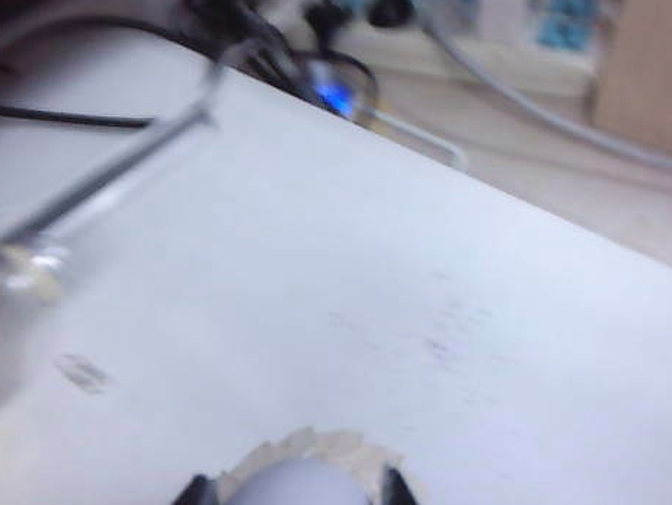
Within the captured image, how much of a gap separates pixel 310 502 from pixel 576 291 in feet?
0.760

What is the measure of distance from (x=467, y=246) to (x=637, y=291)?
0.079 metres

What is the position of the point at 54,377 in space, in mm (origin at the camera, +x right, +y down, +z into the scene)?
(-122, 54, 296)

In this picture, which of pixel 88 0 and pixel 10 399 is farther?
pixel 88 0

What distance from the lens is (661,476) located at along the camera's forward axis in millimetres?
244

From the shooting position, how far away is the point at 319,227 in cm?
33.4

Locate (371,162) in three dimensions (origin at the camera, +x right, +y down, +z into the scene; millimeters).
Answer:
(20, -50, 360)

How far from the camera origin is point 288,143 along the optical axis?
376 millimetres

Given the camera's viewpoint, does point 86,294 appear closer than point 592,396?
No

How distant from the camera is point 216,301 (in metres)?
0.313

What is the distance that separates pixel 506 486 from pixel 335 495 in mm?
171

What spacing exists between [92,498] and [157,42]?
1.003 ft

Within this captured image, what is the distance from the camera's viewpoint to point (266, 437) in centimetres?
26.8

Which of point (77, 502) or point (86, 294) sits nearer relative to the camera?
point (77, 502)

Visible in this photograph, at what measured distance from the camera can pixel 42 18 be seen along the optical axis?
435 millimetres

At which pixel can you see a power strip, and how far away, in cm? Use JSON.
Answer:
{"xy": [566, 31], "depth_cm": 45.5}

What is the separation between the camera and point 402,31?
0.477 meters

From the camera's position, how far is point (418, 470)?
0.253 metres
